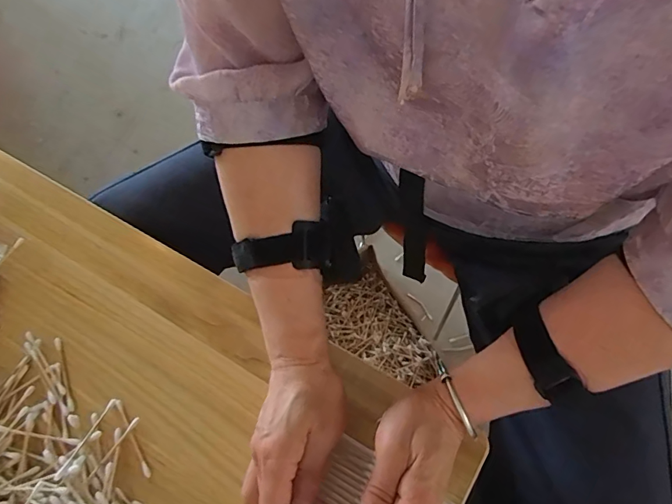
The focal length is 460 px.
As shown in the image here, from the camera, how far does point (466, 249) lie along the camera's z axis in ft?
1.432

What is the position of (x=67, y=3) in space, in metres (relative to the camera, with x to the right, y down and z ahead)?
(-0.729, -0.671, 1.270)

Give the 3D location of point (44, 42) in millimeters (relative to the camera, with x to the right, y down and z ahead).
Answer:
(-755, -540, 1207)

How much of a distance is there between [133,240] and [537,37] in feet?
1.333

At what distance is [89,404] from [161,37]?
3.626 feet

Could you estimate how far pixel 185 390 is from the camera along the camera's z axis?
40.0cm

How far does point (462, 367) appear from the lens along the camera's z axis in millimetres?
326

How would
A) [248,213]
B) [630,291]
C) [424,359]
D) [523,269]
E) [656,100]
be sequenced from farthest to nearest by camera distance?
[424,359] → [523,269] → [248,213] → [630,291] → [656,100]

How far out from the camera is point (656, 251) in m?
0.267

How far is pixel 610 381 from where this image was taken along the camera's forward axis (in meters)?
0.280

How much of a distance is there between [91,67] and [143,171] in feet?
2.916

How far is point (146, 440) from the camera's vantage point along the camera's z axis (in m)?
0.383

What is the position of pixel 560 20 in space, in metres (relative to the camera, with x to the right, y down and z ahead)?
(0.081, -0.083, 0.167)

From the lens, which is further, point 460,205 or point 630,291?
point 460,205

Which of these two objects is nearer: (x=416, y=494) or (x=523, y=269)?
(x=416, y=494)

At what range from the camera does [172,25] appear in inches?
48.12

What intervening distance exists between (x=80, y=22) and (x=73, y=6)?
5.8 centimetres

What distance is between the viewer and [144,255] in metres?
0.450

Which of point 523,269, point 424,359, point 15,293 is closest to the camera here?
point 523,269

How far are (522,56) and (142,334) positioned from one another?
1.246ft

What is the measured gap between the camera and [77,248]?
0.460 metres

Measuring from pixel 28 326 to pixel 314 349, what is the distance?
0.289m

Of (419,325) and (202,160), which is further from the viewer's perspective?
(419,325)
